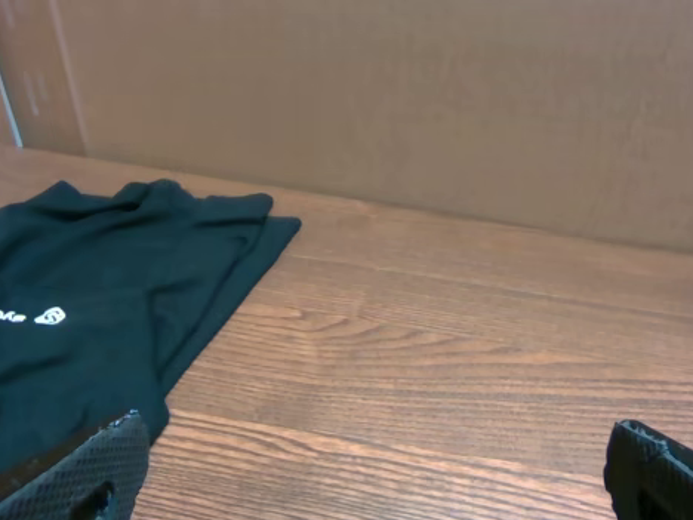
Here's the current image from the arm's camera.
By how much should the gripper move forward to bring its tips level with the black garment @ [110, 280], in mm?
274 millimetres
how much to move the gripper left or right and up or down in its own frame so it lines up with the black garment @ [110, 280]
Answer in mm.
left: 220 millimetres, down: 108 millimetres
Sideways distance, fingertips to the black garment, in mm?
left: 220 millimetres
